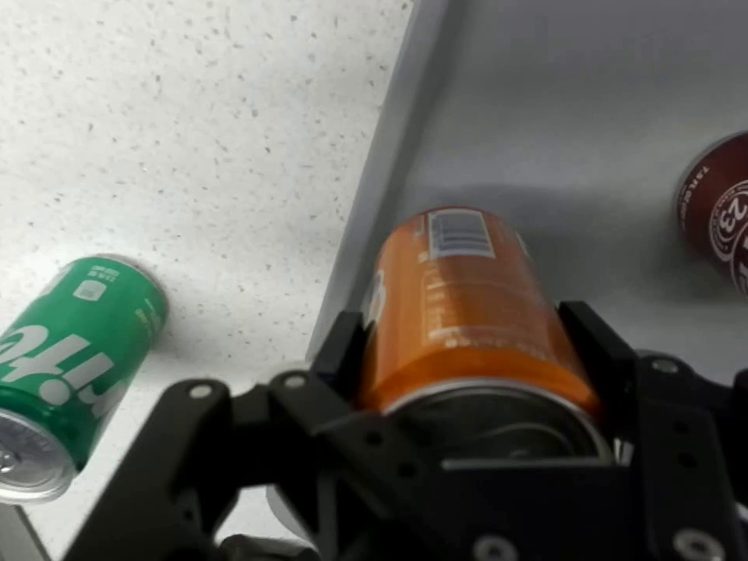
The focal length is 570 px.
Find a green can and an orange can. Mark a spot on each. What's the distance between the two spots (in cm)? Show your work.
Green can: pixel (14, 431), depth ~ 20.4 cm
Orange can: pixel (474, 375), depth ~ 12.2 cm
Gap in the image plane ~ 15.2 cm
Depth gap = 20.4 - 12.2 = 8.2 cm
Straight-line distance = sqrt(gap in the image plane**2 + depth gap**2) = sqrt(15.2**2 + 8.2**2) = 17.3 cm
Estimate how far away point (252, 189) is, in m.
0.26
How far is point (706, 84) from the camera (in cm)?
22.2
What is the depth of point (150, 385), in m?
0.33
